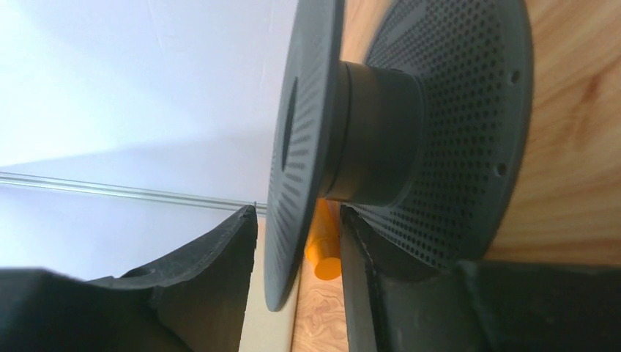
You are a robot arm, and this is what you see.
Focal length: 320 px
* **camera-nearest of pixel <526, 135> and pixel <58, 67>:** Pixel <526, 135>
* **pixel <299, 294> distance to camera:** 0.401 m
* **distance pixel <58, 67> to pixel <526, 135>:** 0.644 m
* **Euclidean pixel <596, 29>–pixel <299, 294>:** 0.382 m
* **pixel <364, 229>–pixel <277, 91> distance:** 0.451 m
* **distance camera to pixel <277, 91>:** 0.524 m
